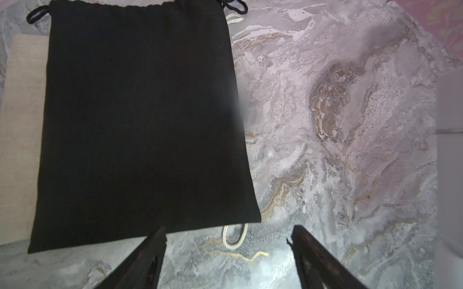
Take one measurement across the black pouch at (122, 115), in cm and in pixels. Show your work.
Physical size ≈ 19.6 cm
Edges: (43, 126), (238, 100)
Size in pixels = √((238 - 43)² + (126 - 100)²) = 197 px
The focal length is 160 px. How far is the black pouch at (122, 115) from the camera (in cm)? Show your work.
Distance = focal length × physical size / size in pixels = 160 × 19.6 / 197 = 15.9 cm
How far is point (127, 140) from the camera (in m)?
0.164
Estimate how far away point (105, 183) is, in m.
0.157
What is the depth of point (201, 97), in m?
0.171
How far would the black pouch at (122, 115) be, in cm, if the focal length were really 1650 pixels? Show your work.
Distance = focal length × physical size / size in pixels = 1650 × 19.6 / 197 = 164.2 cm
